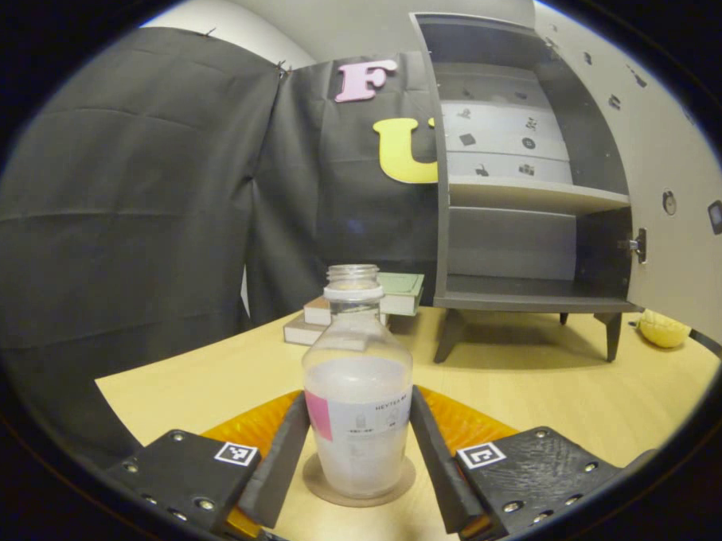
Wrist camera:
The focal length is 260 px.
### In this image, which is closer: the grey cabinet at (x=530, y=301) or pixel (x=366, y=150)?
the grey cabinet at (x=530, y=301)

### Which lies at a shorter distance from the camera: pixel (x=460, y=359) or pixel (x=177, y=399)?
pixel (x=177, y=399)

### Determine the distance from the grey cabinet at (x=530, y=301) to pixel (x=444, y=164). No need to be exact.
0.28 m

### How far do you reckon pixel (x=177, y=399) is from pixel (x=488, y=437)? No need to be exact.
0.38 m

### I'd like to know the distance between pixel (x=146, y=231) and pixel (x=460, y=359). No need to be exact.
0.94 m

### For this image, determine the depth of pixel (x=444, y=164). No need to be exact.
0.35 m

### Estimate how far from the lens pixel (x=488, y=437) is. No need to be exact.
0.08 m

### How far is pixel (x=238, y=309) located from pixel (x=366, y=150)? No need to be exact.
0.89 m

